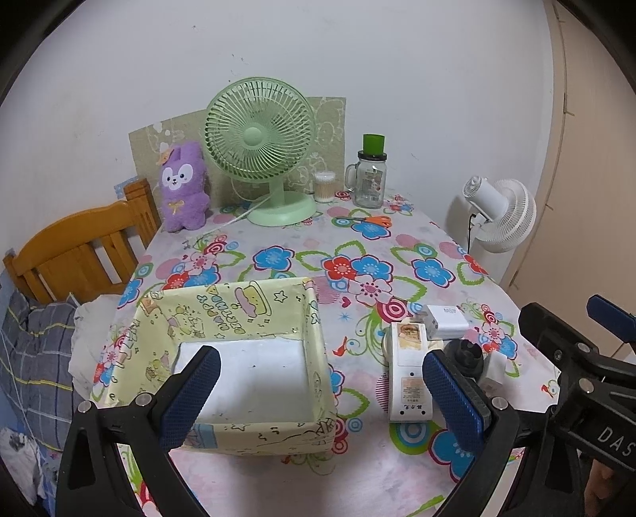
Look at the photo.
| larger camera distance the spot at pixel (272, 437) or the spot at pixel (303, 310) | the spot at pixel (303, 310) |
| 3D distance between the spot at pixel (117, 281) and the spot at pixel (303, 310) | 807 mm |
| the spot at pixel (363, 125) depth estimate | 580 mm |
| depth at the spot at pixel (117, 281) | 651 mm |
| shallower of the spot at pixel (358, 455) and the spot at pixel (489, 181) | the spot at pixel (358, 455) |
